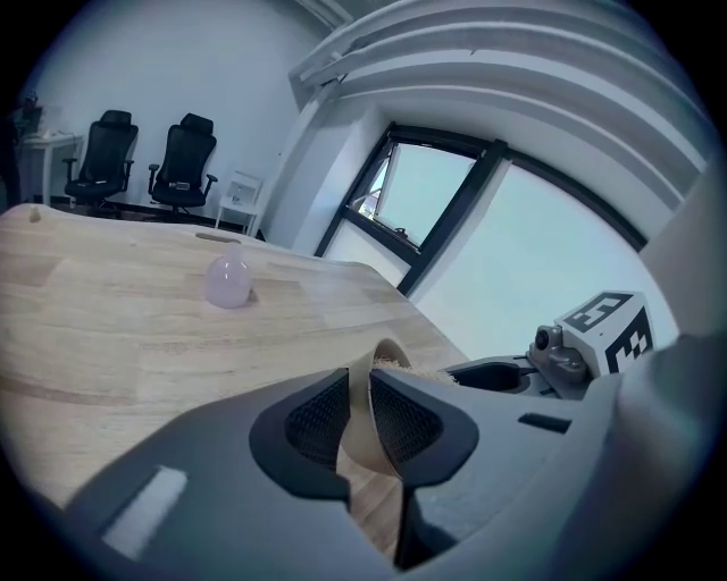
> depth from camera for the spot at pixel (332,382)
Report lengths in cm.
8.7 centimetres
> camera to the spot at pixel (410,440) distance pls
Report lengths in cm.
6.6 centimetres
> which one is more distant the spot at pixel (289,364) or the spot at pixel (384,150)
the spot at pixel (384,150)
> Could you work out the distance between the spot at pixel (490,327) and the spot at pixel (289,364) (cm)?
101.0 centimetres
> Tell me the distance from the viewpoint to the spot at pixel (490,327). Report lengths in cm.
81.2 centimetres
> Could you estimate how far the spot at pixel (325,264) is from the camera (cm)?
59.1 centimetres
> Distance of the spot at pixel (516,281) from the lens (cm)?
73.9 centimetres
